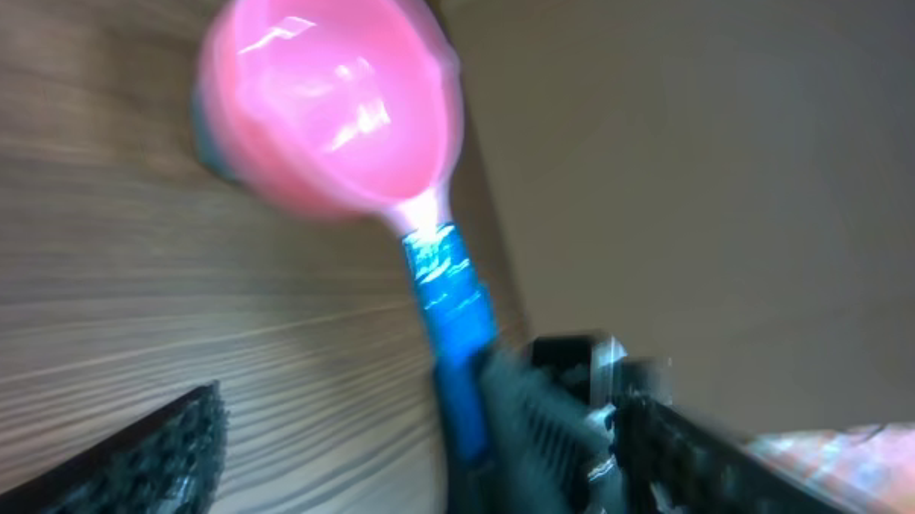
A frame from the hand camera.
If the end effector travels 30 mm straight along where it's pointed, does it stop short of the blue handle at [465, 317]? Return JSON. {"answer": true}
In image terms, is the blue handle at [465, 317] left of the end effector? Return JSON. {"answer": false}
